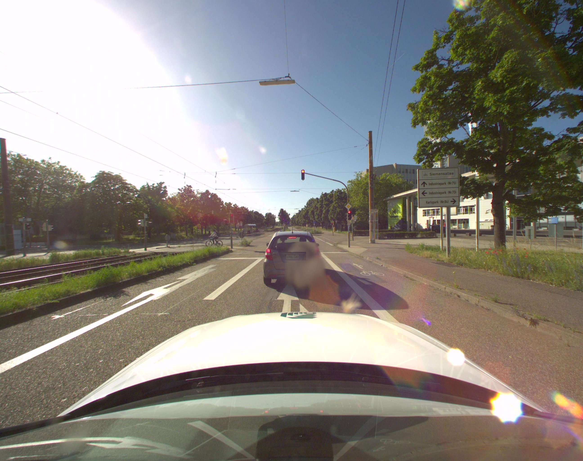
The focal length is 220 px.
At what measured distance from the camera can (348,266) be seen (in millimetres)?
9001

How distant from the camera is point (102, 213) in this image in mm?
35268

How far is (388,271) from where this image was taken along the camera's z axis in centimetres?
812

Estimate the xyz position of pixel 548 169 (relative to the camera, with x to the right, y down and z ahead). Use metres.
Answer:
(12.00, -2.81, 10.33)

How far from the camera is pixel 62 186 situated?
42322 mm

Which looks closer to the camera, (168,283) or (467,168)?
(168,283)

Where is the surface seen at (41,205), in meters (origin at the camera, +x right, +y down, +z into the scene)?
(-50.12, -4.64, 43.07)

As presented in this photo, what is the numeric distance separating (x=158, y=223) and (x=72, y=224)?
12.1 m

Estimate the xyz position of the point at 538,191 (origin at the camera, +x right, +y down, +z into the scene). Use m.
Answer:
(12.52, -1.91, 11.25)

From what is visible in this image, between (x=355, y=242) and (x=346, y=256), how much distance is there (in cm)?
1163

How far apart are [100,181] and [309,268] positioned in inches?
1885

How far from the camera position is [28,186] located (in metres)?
38.2

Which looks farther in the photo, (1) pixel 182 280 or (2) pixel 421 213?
(2) pixel 421 213

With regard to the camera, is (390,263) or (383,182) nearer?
(390,263)

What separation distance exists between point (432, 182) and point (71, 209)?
165ft

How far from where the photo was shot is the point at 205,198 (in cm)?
6957

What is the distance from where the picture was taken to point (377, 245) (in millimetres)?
18758

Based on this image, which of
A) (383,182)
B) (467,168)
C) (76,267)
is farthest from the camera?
(383,182)

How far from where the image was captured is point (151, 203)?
134ft

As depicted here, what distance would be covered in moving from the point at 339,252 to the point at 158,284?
10.9 metres

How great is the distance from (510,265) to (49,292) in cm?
1220

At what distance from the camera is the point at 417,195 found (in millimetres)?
10184

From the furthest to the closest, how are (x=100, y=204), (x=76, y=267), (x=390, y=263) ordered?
(x=100, y=204) → (x=76, y=267) → (x=390, y=263)
